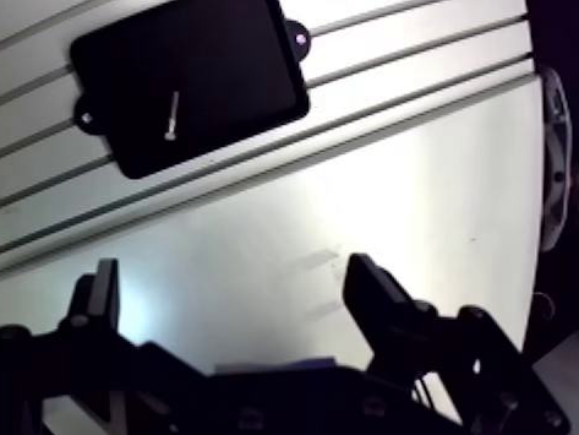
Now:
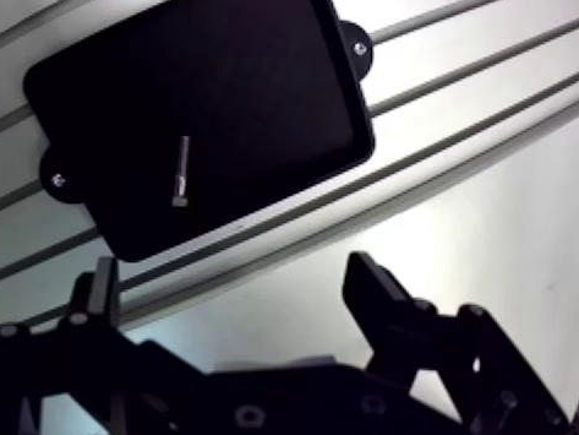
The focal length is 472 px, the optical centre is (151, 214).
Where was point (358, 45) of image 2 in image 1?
[299, 37]
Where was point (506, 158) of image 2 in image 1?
[420, 125]
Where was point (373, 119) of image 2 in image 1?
[312, 89]
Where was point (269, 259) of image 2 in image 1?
[233, 186]
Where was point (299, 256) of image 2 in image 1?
[255, 185]
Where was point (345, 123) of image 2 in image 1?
[290, 90]
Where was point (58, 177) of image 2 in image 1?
[87, 115]
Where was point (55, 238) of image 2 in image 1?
[80, 161]
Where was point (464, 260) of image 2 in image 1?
[388, 202]
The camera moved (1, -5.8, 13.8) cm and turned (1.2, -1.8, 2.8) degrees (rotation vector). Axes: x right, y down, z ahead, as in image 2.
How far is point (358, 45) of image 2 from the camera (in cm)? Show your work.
In image 1: (299, 37)
Lens distortion: too large to triangulate
Estimated depth ≈ 27.7 cm
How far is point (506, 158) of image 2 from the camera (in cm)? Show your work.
In image 1: (420, 125)
Lens distortion: too large to triangulate
Estimated depth ≈ 31.0 cm
